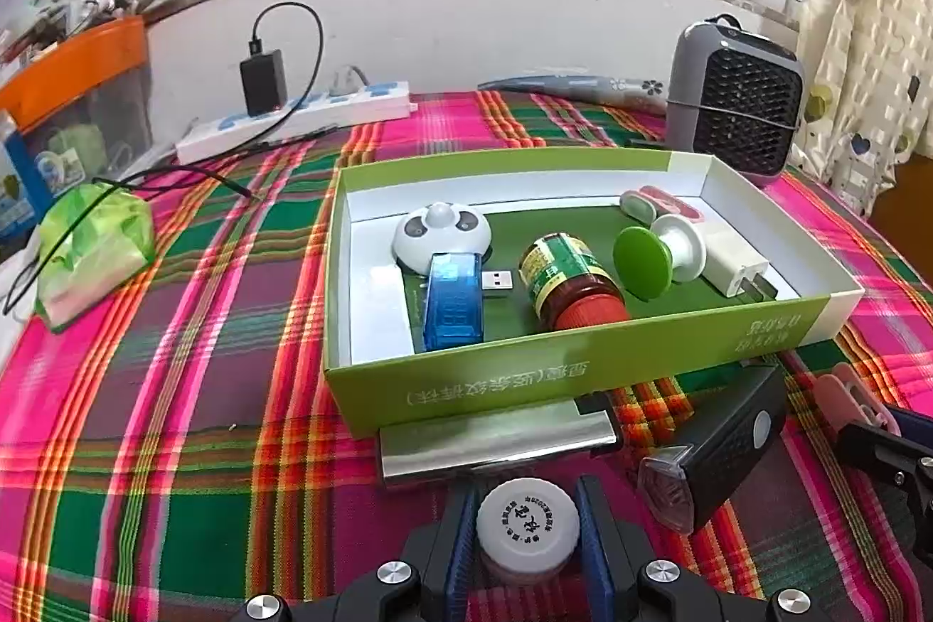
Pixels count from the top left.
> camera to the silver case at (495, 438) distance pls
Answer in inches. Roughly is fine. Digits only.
5
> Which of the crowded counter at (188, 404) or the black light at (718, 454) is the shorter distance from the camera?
black light
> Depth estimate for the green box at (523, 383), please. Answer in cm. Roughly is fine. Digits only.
14
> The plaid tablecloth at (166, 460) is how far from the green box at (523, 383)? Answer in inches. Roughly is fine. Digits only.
5
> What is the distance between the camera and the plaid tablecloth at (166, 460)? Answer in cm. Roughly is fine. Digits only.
12
